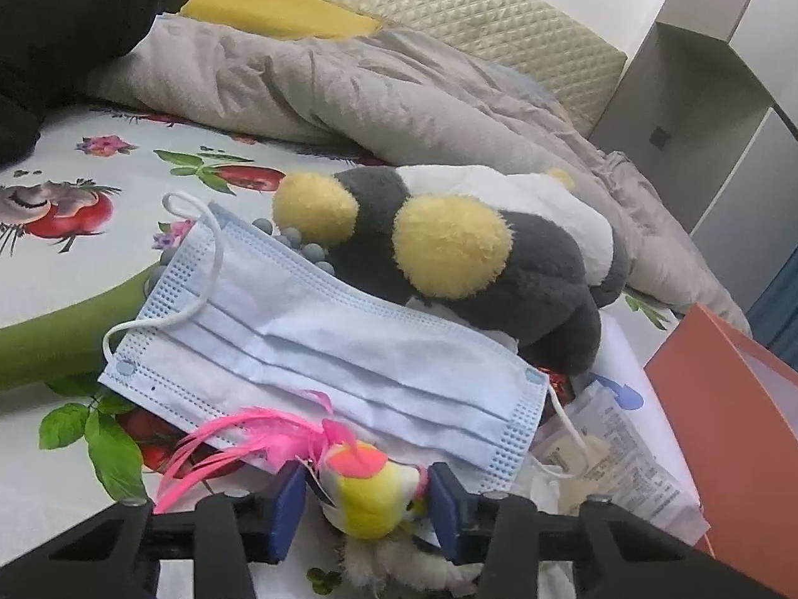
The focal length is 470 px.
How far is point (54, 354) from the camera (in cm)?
16.9
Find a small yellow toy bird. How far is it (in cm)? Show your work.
Position in the image: (368, 501)
Endpoints: (317, 469), (410, 514)
Size in the image = √((410 − 317)² + (514 − 469)²) = 103 px
True size ≈ 3.3 cm
Distance from the camera = focal length × true size ÷ size in the image = 470 × 3.3 ÷ 103 = 15.1 cm
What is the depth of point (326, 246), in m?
0.26
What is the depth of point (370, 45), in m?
0.88
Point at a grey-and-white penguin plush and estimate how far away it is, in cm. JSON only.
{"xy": [469, 265], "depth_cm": 20.2}
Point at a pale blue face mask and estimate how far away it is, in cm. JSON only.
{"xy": [331, 353], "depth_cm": 19.6}
